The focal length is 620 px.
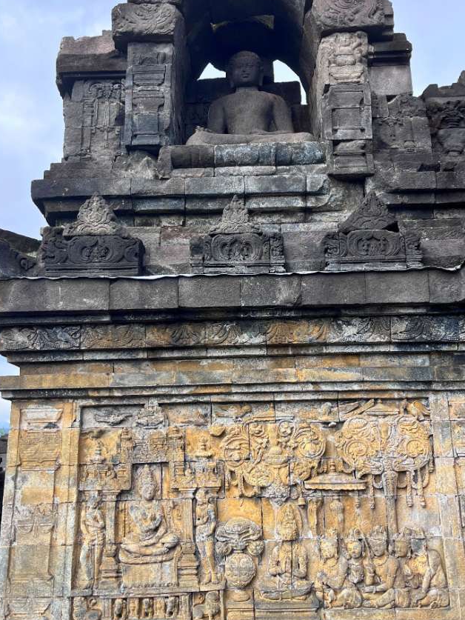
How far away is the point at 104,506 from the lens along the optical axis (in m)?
6.15

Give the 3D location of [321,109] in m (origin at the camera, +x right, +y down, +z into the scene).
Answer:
(1.23, -2.76, 8.43)

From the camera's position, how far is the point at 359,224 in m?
6.62

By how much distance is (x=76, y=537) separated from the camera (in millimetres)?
6077

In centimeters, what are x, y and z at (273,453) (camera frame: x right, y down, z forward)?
(41, 144, 616)

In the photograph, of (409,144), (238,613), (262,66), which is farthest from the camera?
(262,66)

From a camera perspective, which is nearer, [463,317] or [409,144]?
[463,317]

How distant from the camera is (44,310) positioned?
606 cm

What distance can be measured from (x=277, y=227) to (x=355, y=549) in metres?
3.84

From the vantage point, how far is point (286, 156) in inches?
317

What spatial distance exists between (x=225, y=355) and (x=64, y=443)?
6.07ft

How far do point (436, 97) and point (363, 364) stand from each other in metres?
4.69

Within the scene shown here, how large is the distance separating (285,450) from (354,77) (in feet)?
17.3

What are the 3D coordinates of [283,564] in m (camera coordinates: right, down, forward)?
(0.49, 2.45, 5.96)

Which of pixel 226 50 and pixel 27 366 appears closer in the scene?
pixel 27 366

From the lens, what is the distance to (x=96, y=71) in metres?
9.11

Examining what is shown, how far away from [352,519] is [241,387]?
1.70 m

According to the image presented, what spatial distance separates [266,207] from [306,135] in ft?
4.74

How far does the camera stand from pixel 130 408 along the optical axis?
6398mm

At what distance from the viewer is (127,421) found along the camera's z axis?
6.37m

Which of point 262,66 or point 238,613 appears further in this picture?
point 262,66

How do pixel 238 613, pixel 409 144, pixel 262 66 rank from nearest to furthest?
pixel 238 613
pixel 409 144
pixel 262 66

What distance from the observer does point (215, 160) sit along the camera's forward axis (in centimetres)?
805
